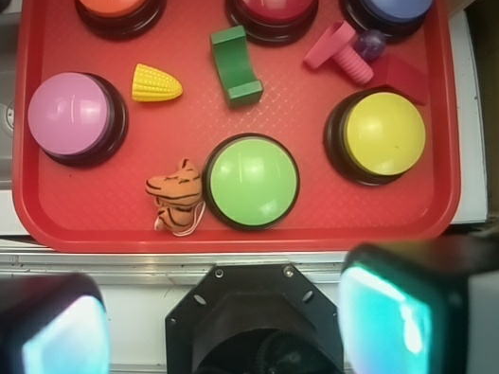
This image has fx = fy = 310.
[request] What's the distance between the yellow button seen at (383,133) and the green arch block seen at (234,64) (centimetres)? Tell me briefly.
[reply] Around 14.2 centimetres.
[request] the small yellow toy corn cob how wide
(in centimetres) Tell me briefly.
[reply] 2.7 centimetres, roughly.
[request] Determine the length of the small yellow toy corn cob. (in centimetres) Answer in a sentence.
[reply] I make the small yellow toy corn cob about 4.0 centimetres.
[request] Which one is less deep in the scene, the orange tiger toy or the red tray? Tell me briefly.
[reply] Going with the orange tiger toy.
[request] What's the depth of the pink screw in this frame (centimetres)? Tell me briefly.
[reply] Close to 26.6 centimetres.
